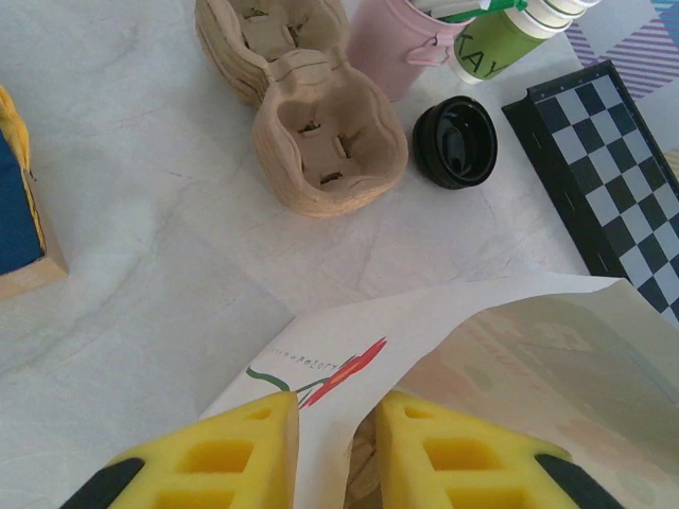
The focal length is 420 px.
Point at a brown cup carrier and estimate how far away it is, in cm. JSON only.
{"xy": [331, 145], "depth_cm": 35.5}
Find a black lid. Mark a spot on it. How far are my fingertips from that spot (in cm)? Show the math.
Where the fingertips would meet: pixel (337, 413), depth ≈ 9.3 cm
Black lid: pixel (453, 133), depth ≈ 42.9 cm
Forward = object depth - fingertip depth = 42.9 - 9.3 = 33.6 cm
Right of the fingertips ≈ 12.3 cm
Down from the fingertips ≈ -16.2 cm
Straight-line distance = sqrt(forward^2 + right^2 + down^2) = sqrt(33.6^2 + 12.3^2 + (-16.2)^2) = 39.3 cm
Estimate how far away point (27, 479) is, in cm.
26.2
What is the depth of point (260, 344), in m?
0.337
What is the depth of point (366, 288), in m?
0.383
